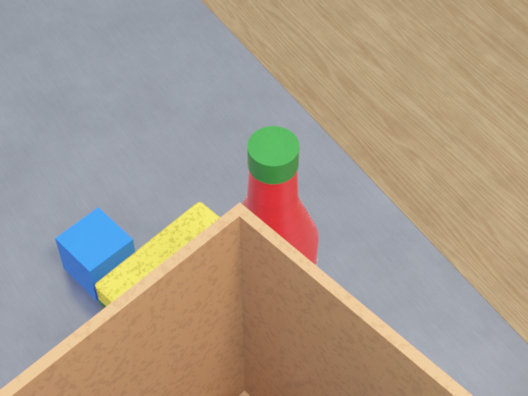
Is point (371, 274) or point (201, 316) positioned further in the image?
point (371, 274)

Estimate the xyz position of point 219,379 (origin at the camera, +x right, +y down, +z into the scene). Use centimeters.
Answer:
(-3.0, 12.3, 71.8)

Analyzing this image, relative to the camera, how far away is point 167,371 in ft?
2.129

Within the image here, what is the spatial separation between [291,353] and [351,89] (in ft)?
5.211

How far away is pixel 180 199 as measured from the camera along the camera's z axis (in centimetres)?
87.4

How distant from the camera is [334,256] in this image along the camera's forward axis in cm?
84.1

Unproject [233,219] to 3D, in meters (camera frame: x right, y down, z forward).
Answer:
(-0.017, 0.012, 0.592)

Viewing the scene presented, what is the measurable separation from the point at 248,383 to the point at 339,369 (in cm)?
15.0

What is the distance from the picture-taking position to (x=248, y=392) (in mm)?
763

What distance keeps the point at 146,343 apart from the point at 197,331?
1.94 inches

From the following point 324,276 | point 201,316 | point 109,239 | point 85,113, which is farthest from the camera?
point 85,113

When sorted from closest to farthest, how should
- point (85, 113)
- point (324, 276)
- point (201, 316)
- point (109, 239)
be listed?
1. point (324, 276)
2. point (201, 316)
3. point (109, 239)
4. point (85, 113)

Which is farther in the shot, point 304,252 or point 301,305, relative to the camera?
point 304,252

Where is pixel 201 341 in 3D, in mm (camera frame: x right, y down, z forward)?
(-39, 89, 659)

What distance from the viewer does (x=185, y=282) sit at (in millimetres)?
594

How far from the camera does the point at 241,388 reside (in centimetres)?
76.1

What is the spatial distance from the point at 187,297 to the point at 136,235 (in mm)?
254

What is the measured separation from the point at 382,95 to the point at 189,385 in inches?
61.87

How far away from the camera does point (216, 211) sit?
0.867 meters

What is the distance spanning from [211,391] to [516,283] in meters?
1.298

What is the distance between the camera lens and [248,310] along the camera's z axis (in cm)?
66.8

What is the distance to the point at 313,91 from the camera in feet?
7.215
